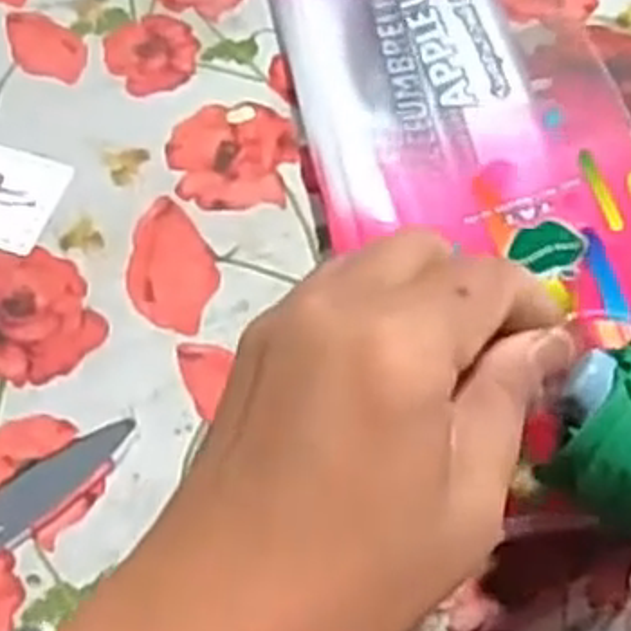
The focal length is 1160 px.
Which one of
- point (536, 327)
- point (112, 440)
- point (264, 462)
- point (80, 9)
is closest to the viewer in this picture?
point (264, 462)

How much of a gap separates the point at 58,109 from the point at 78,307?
0.089 m

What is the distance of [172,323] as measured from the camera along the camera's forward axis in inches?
14.92

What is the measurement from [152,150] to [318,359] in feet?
0.623

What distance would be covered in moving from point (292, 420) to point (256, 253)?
0.149 meters

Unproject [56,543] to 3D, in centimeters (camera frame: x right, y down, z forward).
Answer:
(-7.5, 6.5, 34.1)

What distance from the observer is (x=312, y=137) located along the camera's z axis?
0.408 meters

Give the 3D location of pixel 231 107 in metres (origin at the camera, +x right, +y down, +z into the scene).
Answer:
(-0.031, -0.078, 0.426)

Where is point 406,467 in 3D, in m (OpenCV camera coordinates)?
(0.019, 0.032, 0.248)

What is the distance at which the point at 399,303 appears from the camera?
10.06 inches

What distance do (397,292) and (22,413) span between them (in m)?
0.155

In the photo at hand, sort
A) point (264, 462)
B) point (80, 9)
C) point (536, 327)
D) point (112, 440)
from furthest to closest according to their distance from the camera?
point (80, 9)
point (112, 440)
point (536, 327)
point (264, 462)

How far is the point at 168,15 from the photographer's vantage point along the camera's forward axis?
454 millimetres

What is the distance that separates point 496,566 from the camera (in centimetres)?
33.1

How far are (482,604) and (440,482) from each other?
87mm

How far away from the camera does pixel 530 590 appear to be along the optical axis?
13.11 inches

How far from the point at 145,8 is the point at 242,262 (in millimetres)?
131

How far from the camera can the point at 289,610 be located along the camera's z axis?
0.807ft

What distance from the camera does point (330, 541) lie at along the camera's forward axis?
245 mm

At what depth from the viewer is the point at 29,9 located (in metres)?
0.455

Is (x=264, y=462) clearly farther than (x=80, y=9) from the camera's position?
No

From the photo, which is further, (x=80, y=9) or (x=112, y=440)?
(x=80, y=9)
